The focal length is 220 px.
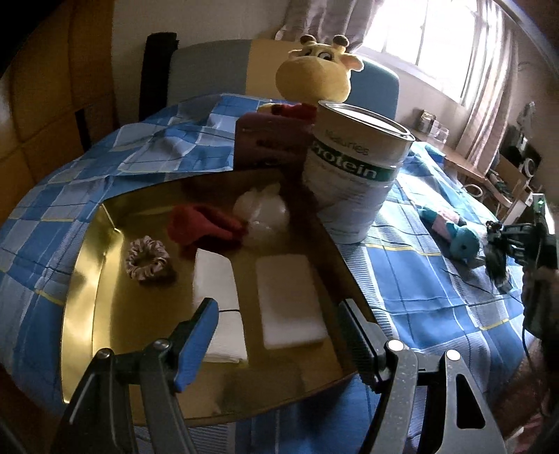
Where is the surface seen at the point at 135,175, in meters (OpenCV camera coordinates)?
(-0.288, -0.140, 0.350)

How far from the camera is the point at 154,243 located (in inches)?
8.82

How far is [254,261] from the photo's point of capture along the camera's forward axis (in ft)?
0.79

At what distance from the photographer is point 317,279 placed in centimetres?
22.2

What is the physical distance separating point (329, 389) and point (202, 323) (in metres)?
0.14

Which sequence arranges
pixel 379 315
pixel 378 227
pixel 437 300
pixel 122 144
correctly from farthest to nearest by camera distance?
pixel 122 144, pixel 378 227, pixel 437 300, pixel 379 315

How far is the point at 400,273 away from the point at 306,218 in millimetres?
158

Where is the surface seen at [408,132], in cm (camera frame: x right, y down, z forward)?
(16.3, -13.8, 20.3)

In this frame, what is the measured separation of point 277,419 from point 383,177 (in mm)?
265

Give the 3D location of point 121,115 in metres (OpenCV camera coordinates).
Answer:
(-0.993, -0.820, 0.907)

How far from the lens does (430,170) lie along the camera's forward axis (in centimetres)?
50.8

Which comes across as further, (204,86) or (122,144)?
(204,86)

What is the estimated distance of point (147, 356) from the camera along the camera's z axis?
2.46 inches

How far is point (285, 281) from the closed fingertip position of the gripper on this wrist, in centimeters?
8.3

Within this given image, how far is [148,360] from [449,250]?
46.0 cm

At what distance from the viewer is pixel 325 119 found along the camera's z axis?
0.663 feet

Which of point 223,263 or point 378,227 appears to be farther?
point 378,227

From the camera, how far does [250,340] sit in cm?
18.3

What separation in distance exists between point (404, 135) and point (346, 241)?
6.35 inches

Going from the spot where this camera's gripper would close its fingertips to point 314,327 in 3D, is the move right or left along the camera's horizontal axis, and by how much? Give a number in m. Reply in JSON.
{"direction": "right", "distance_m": 0.034}

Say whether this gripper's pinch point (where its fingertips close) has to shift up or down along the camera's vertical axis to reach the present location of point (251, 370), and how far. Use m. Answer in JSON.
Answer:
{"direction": "down", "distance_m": 0.076}

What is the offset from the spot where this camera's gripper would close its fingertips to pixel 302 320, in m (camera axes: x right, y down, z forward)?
(0.023, 0.035, 0.056)

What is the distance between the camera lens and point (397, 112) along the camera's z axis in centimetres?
105.8

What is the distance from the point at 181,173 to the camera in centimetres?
36.0

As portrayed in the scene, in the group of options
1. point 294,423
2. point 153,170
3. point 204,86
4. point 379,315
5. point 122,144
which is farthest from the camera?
point 204,86

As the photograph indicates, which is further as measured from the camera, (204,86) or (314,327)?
(204,86)

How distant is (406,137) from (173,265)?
1.003 feet
